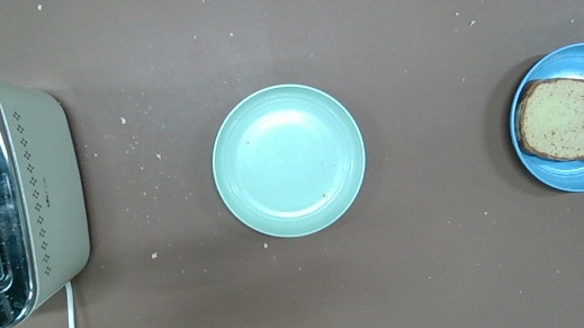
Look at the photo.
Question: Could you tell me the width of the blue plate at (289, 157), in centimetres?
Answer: 20.0

